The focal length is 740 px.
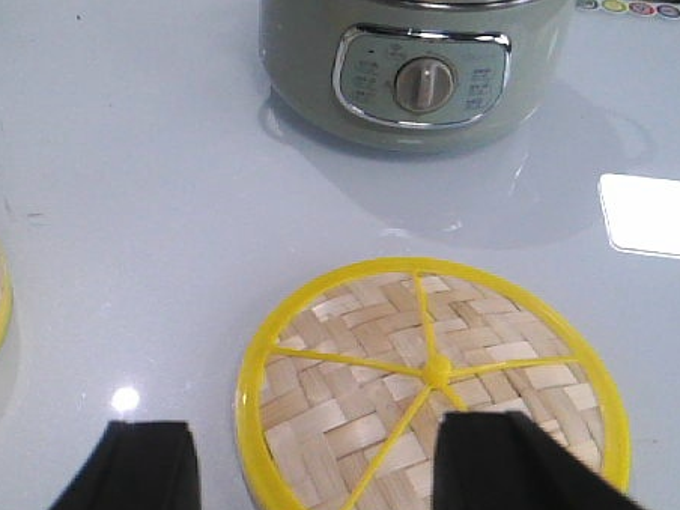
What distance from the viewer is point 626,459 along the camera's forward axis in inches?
16.02

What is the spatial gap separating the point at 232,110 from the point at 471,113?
198mm

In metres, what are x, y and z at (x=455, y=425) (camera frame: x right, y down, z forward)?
(0.017, 0.026, 0.112)

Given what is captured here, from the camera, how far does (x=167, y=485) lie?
0.09 metres

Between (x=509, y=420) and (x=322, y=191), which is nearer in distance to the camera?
(x=509, y=420)

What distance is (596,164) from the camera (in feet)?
1.97

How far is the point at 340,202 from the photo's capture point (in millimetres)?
548

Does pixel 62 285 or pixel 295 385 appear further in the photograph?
pixel 62 285

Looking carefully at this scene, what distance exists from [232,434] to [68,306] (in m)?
0.14

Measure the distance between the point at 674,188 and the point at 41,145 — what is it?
1.598 ft

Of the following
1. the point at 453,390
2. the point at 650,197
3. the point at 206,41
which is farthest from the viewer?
the point at 206,41

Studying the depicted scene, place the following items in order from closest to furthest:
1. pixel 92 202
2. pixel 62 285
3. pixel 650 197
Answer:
pixel 62 285
pixel 92 202
pixel 650 197

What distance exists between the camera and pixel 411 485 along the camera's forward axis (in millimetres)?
374

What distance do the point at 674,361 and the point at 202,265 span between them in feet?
1.01

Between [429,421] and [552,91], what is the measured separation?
383mm

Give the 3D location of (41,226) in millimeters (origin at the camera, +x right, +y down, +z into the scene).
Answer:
(-207, -20, 505)

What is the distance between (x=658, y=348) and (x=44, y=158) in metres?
0.45

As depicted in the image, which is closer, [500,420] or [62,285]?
[500,420]

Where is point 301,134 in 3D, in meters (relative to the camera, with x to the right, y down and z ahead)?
(-0.031, -0.097, 0.596)

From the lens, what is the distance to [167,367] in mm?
439

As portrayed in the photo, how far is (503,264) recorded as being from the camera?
0.52m

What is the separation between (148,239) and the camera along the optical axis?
50.6 cm

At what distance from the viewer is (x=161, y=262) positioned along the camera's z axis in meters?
0.49
